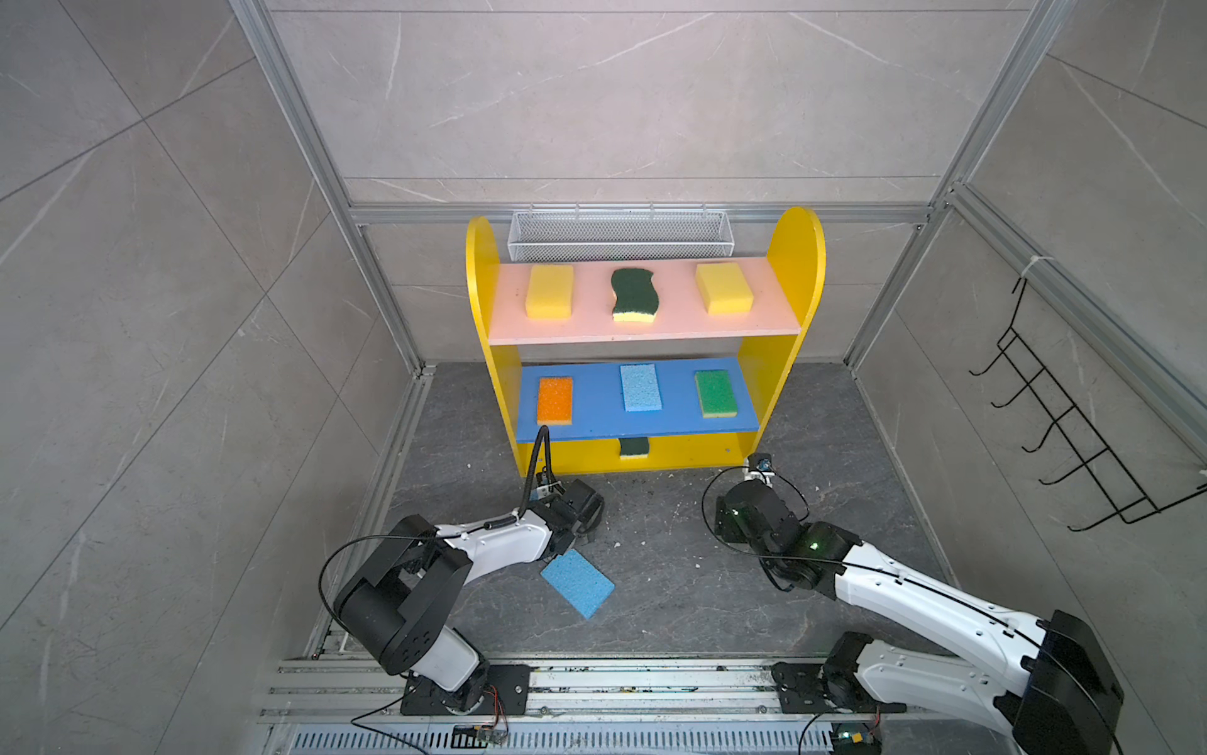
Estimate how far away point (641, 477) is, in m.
1.008
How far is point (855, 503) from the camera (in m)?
0.978
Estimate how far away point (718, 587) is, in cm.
86.0
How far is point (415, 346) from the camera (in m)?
1.214
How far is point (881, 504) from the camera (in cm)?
97.5
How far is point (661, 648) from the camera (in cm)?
79.5
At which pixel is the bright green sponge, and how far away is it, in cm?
(716, 397), 94.4 cm
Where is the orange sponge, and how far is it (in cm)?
(555, 395), 94.7 cm
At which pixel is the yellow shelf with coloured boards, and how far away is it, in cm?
(641, 365), 100.8 cm
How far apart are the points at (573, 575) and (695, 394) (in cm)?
43.6
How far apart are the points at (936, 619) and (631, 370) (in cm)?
67.4
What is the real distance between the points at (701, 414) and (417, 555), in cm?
60.0
